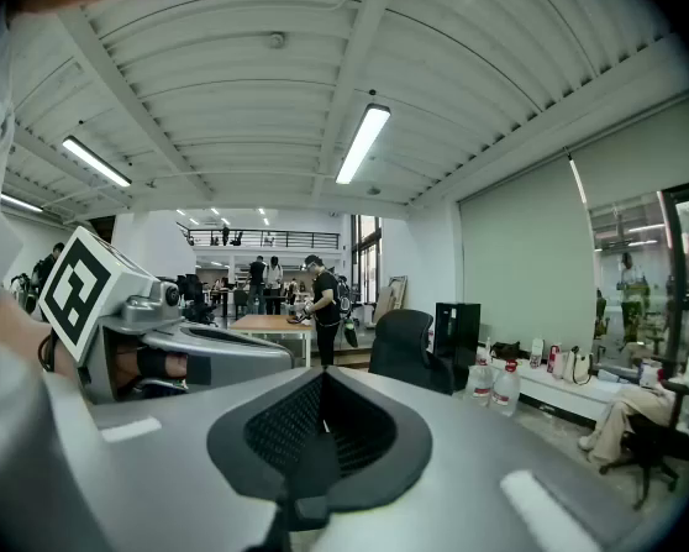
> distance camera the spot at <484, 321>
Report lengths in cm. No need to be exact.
about 223 cm
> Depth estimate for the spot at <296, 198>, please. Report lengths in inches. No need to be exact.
about 123 in
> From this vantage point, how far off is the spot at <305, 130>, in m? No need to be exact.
about 1.69 m
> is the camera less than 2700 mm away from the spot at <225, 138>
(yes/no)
yes
